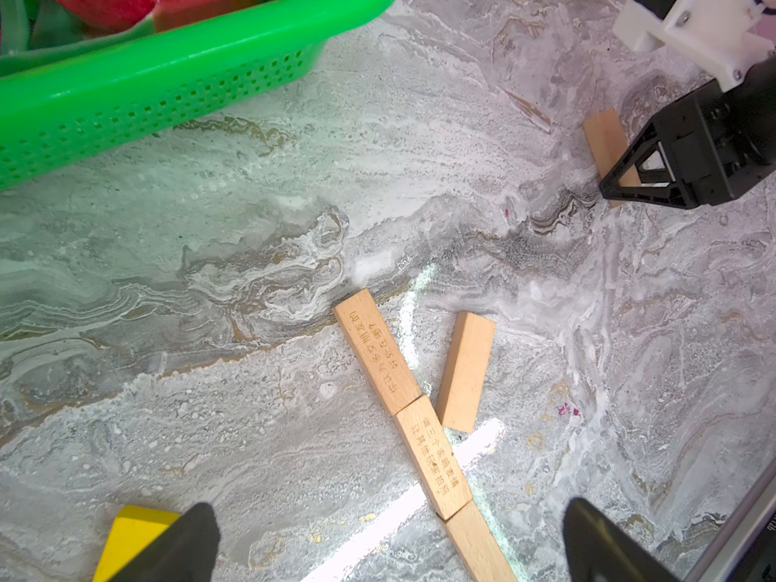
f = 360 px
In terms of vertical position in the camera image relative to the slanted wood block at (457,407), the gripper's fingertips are further down.
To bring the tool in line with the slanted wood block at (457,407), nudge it right.
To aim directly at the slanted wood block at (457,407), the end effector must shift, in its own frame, down.
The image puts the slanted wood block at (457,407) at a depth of 0.242 metres.
